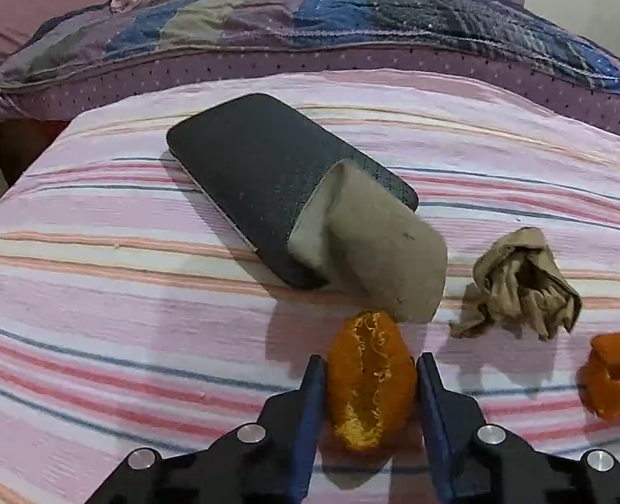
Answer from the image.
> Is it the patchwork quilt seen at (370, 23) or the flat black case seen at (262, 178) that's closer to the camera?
flat black case
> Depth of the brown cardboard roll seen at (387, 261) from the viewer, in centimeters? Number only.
12.0
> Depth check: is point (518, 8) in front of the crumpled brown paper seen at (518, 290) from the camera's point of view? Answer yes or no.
no
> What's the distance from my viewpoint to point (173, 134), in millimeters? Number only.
215
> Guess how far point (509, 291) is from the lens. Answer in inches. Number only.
4.4
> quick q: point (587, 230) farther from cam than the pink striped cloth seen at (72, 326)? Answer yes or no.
yes
